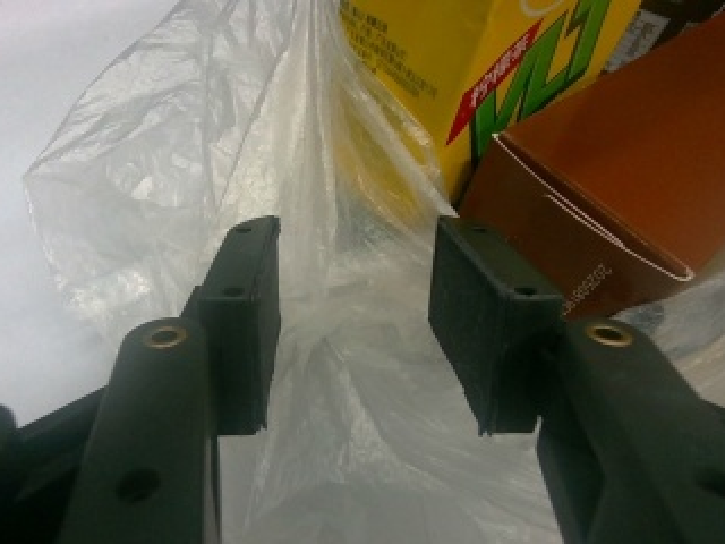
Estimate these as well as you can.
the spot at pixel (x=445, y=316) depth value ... 10 centimetres
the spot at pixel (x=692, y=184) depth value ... 12 centimetres
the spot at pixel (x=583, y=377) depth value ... 7 centimetres
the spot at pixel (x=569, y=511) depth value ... 7 centimetres
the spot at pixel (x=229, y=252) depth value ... 9 centimetres
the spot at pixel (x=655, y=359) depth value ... 7 centimetres
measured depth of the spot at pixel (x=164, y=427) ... 6 centimetres
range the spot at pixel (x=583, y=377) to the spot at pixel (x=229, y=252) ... 6 centimetres
